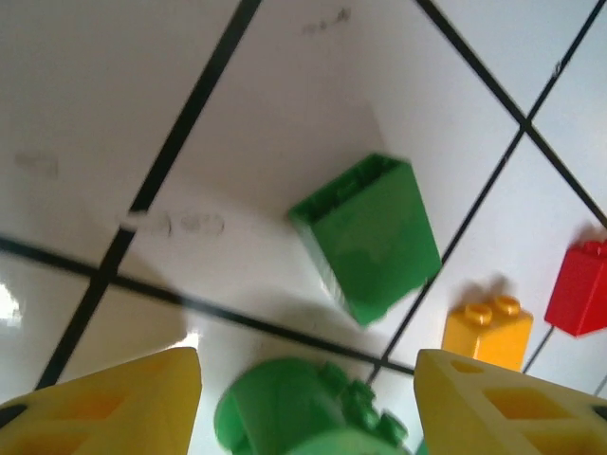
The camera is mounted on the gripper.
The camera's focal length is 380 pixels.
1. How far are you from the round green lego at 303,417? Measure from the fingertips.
0.015 m.
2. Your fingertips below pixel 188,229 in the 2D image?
Yes.
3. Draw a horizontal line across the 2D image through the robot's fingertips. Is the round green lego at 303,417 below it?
Yes.
